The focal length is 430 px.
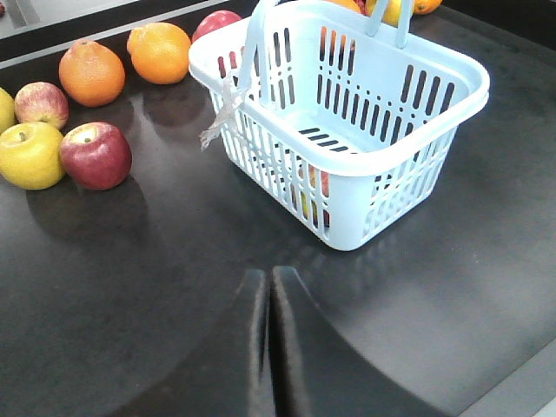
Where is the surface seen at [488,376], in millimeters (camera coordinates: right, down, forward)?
(179, 150, 350)

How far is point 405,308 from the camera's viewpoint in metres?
0.397

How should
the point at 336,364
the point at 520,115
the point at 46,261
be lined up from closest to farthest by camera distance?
the point at 336,364
the point at 46,261
the point at 520,115

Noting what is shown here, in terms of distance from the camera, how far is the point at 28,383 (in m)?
0.375

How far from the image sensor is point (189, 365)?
7.1 cm

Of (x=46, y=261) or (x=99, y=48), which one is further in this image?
(x=99, y=48)

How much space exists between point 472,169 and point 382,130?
0.115 metres

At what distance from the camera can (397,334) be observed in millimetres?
380

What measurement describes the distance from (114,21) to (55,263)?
505mm

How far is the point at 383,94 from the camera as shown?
494 mm

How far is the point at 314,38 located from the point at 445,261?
307 mm

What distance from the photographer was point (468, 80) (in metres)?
0.400

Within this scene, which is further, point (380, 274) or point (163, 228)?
point (163, 228)

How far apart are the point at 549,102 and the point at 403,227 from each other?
321mm

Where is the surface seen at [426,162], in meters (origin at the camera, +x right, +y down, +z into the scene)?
(0.152, -0.028, 0.410)

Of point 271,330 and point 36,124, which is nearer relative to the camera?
point 271,330

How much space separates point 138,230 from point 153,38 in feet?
1.046

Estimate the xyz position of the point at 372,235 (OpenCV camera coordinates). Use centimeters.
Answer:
(10.7, 4.6, 43.9)

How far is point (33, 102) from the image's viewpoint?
59.4cm

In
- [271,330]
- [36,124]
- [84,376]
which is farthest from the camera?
[36,124]

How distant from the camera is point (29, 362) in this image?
389 millimetres

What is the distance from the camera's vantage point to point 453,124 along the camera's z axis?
14.39 inches

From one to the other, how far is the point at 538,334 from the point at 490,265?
0.238 ft
